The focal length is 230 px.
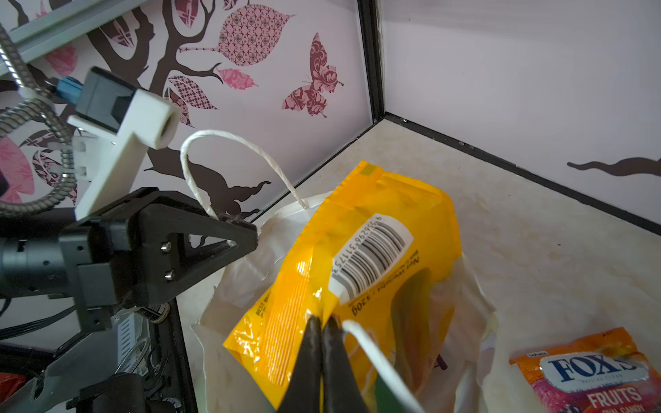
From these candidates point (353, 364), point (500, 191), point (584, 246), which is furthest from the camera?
point (500, 191)

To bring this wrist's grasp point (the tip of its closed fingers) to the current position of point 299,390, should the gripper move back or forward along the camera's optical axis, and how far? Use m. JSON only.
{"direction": "back", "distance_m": 0.035}

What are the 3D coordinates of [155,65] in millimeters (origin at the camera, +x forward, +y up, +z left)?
(410, 219, 296)

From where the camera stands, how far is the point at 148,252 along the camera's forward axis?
160 mm

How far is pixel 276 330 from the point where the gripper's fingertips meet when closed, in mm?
24

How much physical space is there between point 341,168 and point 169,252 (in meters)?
0.508

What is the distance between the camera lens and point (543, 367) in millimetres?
280

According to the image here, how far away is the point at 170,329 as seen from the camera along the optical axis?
0.481 metres

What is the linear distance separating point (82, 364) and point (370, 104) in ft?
3.074

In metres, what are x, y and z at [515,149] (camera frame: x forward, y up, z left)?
(0.494, 0.098, -0.414)

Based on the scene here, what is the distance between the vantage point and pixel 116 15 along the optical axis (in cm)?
33.4

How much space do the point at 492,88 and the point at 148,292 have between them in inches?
24.44

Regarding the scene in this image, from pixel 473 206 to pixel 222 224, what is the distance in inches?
18.50

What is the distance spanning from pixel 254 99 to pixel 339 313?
538mm

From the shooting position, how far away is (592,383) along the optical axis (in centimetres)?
25.8

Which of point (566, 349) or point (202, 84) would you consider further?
point (202, 84)

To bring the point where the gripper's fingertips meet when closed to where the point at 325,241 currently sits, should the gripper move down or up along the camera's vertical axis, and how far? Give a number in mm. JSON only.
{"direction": "up", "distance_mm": 32}

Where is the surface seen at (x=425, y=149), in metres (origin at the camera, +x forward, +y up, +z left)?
(0.589, 0.118, -0.264)

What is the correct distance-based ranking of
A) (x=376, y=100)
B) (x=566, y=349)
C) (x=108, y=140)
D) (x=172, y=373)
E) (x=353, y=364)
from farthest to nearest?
(x=376, y=100), (x=172, y=373), (x=566, y=349), (x=108, y=140), (x=353, y=364)

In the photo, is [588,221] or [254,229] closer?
[254,229]

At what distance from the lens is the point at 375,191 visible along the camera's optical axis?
0.138 metres

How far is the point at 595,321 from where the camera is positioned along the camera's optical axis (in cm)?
31.2

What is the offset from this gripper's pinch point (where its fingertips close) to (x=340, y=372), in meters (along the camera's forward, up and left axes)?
(-0.030, 0.005, -0.005)

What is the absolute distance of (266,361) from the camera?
10.3 cm

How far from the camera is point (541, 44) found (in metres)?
0.374

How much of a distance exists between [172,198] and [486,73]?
57.5cm

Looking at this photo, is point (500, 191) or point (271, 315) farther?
point (500, 191)
